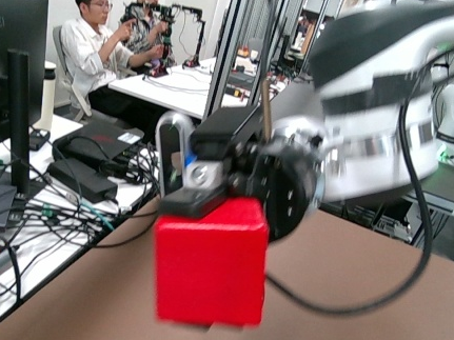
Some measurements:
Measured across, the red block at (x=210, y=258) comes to 2.3 in.
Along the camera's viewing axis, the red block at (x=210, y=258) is 8.7 in out.
